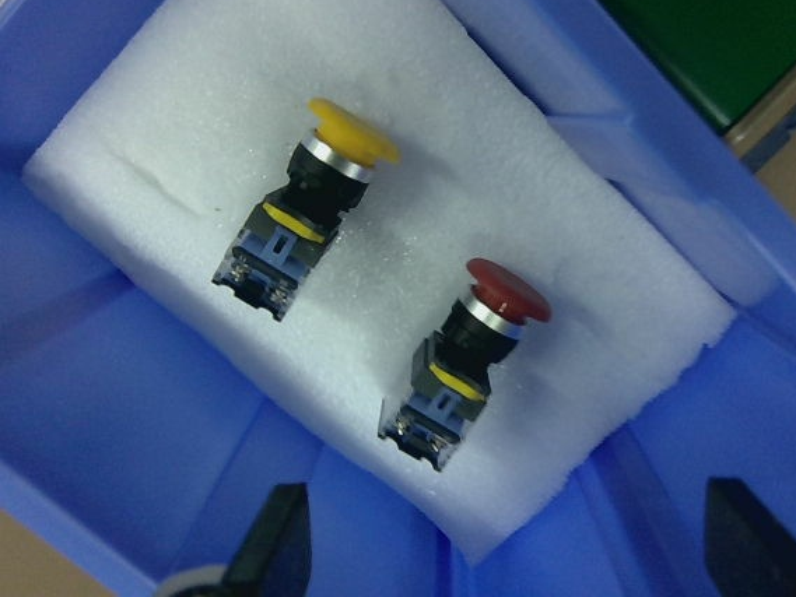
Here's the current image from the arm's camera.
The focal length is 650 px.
Length of the red-capped button at (501, 290), in cm? Reply in plain English.
=> The real-world length of the red-capped button at (501, 290) comes to approximately 3.7 centimetres.
What is the longest dimension of the yellow-capped button at (353, 136), in cm? Reply in plain English.
=> The estimate for the length of the yellow-capped button at (353, 136) is 3.1 centimetres.
